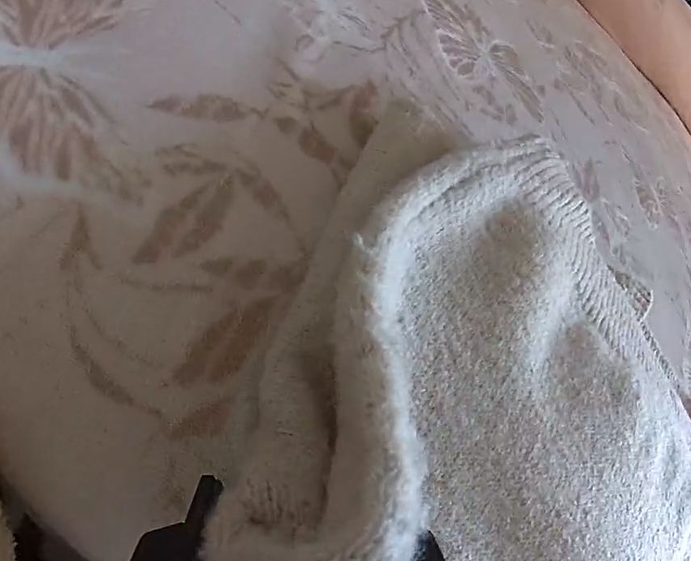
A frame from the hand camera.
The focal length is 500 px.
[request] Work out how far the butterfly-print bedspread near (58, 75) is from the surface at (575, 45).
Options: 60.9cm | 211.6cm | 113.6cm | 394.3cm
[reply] 60.9cm
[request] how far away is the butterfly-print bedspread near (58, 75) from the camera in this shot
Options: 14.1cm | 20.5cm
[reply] 14.1cm
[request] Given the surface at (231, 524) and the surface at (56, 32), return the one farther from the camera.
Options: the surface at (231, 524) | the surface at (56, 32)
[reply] the surface at (56, 32)
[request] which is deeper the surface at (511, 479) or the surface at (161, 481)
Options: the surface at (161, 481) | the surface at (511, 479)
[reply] the surface at (511, 479)
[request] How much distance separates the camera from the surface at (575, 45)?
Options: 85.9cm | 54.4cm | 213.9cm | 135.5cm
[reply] 54.4cm
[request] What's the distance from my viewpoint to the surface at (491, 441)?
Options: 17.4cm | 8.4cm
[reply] 17.4cm
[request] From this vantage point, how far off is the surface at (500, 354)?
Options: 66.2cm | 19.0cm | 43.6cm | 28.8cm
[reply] 19.0cm
